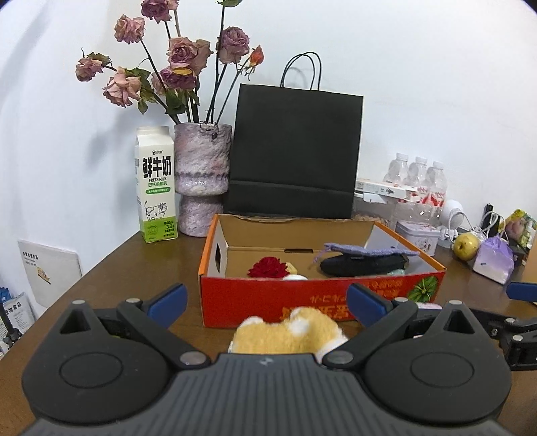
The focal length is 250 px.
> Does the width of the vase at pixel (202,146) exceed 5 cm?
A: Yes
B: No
A
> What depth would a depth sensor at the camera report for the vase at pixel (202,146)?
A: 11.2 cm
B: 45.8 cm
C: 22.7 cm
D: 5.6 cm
B
